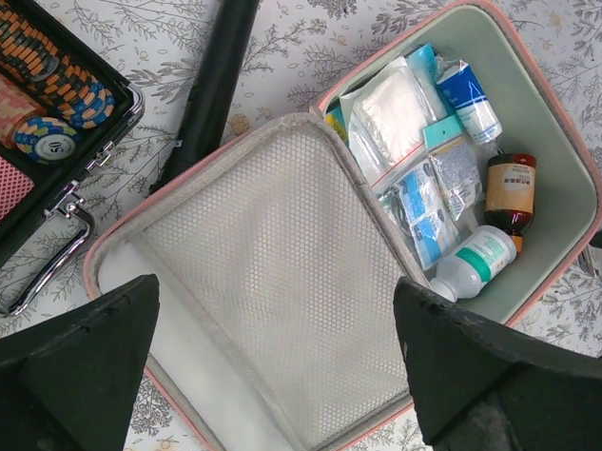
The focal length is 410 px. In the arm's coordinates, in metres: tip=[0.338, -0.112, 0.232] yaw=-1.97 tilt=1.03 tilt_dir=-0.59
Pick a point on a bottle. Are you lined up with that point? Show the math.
Bottle: at (476, 261)
Where the gripper would land if it went straight down: (209, 284)
Offset right in the image ≈ 0.249 m
Offset up in the image ≈ 0.022 m
Image right, in the arm's axes = (cos(yaw), sin(yaw)) = (cos(-1.97), sin(-1.97)) = (-0.389, -0.921)
Image up, in the arm's axes = (-sin(yaw), cos(yaw)) = (0.921, -0.389)
Move = offset right * image right + offset up * image up = 0.249 * (-0.389, -0.921) + 0.022 * (0.921, -0.389) = (-0.077, -0.238) m
Goal = tip + move = (0.338, -0.112) + (-0.077, -0.238) = (0.261, -0.350) m
Length of the move = sqrt((-0.077)^2 + (-0.238)^2) = 0.250 m
Lined up (within 0.02 m)? 0.250 >= 0.02, so no
